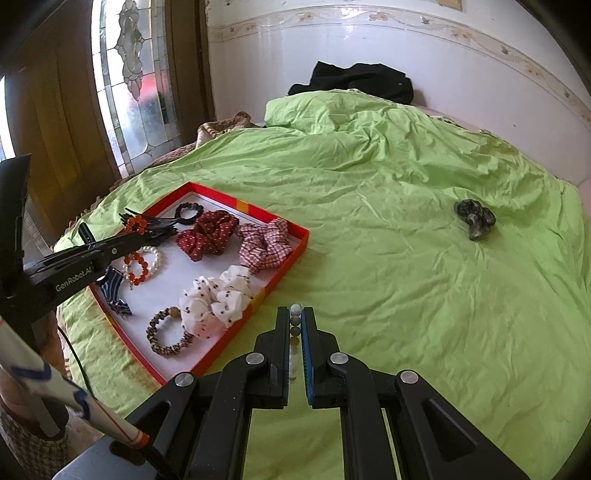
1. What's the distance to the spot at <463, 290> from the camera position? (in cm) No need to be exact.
27
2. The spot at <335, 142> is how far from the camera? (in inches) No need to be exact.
20
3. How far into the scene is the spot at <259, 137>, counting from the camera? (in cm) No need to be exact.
57
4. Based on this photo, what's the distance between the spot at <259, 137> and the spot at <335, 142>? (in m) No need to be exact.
0.22
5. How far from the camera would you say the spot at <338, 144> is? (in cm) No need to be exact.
50
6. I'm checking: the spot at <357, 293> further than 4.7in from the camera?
yes
